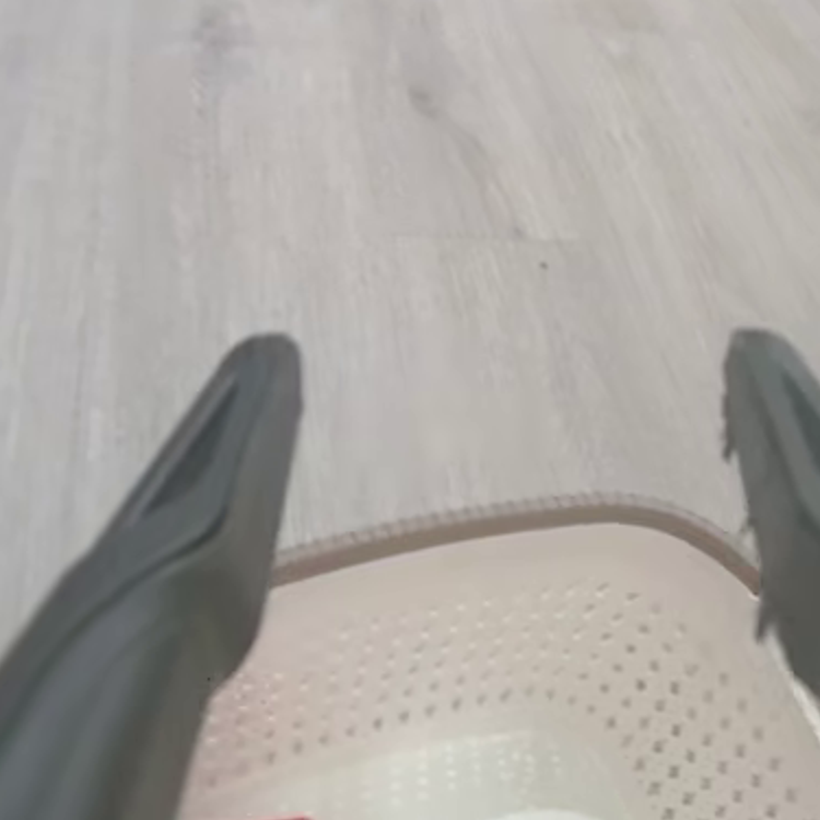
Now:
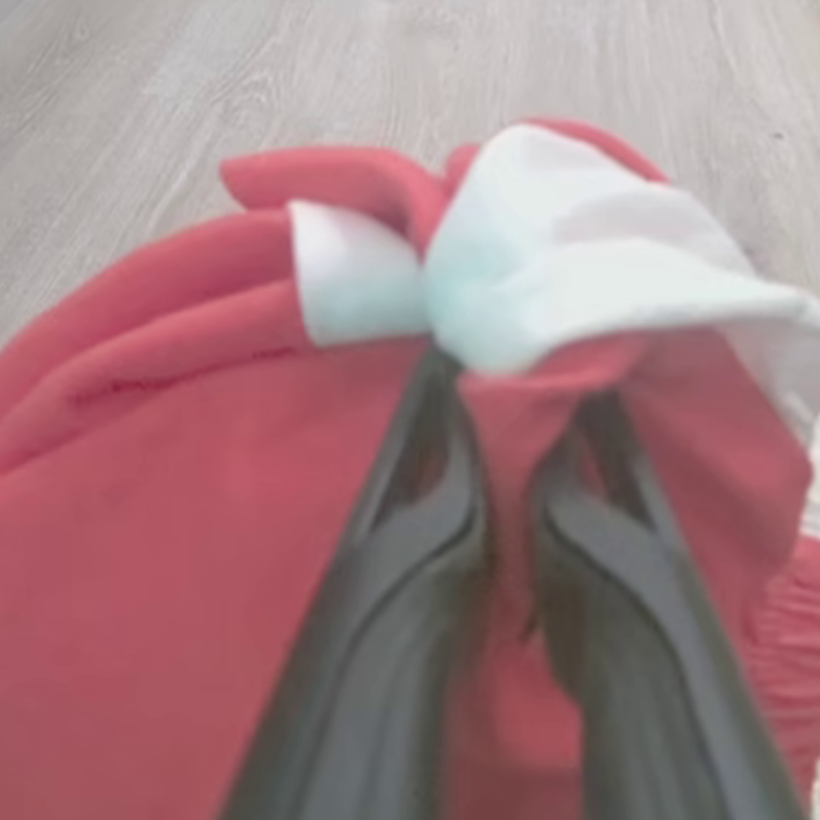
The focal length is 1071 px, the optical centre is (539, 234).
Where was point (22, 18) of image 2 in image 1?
out of view
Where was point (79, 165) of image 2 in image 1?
out of view
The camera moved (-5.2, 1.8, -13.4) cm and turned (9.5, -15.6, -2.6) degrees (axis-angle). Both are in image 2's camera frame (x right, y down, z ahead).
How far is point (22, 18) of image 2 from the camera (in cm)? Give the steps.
Match in image 1: out of view, so can't triangulate
Depth by eye: about 120.9 cm
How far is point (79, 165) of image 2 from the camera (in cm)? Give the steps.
Match in image 1: out of view, so can't triangulate
Depth by eye: about 99.4 cm
